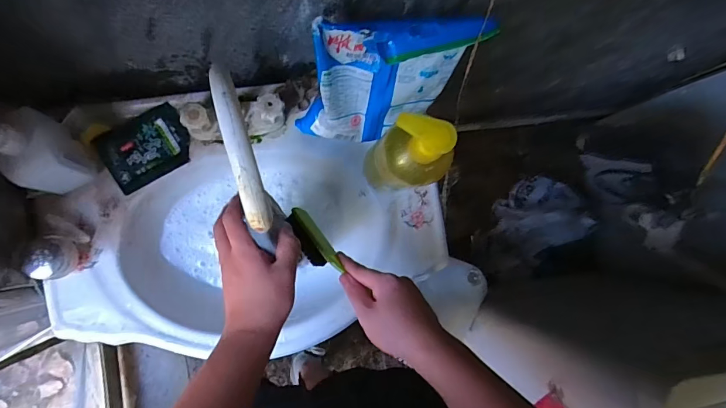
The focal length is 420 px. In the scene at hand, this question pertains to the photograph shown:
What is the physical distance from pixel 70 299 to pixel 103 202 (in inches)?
5.57

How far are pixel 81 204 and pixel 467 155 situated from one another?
3.481ft

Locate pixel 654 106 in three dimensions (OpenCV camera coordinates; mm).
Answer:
(795, -267, 1184)

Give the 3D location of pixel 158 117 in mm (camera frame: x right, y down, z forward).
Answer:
(-296, -125, 591)

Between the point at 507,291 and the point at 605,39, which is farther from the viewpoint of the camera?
the point at 507,291

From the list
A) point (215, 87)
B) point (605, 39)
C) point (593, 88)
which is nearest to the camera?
point (215, 87)

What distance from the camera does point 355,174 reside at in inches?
26.87

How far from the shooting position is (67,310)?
0.56 meters

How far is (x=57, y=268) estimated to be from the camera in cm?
54.6

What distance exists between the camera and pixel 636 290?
1335mm

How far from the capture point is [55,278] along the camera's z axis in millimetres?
548

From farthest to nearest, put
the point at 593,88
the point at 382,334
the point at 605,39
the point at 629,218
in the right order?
the point at 593,88
the point at 629,218
the point at 605,39
the point at 382,334

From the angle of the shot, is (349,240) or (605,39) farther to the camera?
(605,39)

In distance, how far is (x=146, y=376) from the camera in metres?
1.19

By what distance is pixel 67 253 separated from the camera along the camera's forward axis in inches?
21.76

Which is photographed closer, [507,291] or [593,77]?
[593,77]

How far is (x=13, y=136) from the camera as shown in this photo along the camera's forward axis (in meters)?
0.43

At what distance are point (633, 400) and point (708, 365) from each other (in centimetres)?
74.8

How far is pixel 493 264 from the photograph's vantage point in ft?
4.89

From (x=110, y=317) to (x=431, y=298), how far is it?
82.9 cm

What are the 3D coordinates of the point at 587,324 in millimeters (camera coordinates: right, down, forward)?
(775, 419, 1469)

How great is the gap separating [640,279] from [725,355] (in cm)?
26.7

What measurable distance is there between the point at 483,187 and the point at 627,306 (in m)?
0.59
